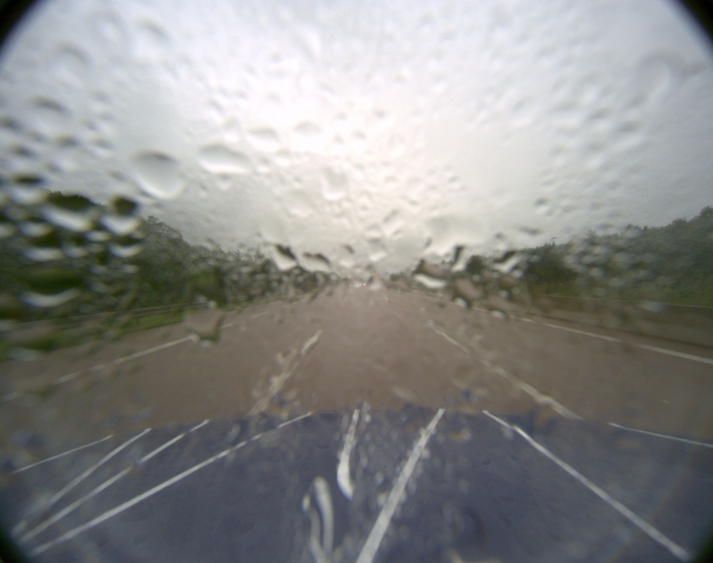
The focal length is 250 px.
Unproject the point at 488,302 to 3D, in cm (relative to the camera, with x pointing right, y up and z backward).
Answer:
(712, -98, -1366)

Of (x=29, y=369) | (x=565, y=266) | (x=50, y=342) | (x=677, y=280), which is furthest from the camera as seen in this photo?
(x=565, y=266)

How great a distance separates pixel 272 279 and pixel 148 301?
3417 centimetres

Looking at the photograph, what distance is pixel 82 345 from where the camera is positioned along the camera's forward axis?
23.8 feet

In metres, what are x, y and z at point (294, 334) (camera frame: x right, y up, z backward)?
(-2.09, -1.66, -8.27)

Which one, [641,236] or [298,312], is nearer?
[298,312]

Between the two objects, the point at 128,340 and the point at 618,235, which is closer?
the point at 128,340

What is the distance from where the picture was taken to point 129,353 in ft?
21.5

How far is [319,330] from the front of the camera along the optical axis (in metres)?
8.72

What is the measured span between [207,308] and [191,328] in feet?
17.2

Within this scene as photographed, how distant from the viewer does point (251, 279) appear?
59977 mm

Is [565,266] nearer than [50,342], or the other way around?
[50,342]

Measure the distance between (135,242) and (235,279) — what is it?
2797 cm

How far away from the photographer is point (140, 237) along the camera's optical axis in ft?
89.6

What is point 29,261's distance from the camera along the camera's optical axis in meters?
21.9

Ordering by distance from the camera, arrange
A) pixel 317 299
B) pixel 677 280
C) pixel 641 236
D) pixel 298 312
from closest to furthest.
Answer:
1. pixel 677 280
2. pixel 298 312
3. pixel 317 299
4. pixel 641 236

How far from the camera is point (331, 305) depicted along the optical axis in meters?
18.3

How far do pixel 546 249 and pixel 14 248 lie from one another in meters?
104

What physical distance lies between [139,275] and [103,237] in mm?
6075

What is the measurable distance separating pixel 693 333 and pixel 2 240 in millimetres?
40796

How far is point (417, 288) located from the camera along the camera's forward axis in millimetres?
30890

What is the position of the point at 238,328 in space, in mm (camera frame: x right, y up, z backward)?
(-4652, -1735, -9778)

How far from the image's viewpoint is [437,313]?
481 inches
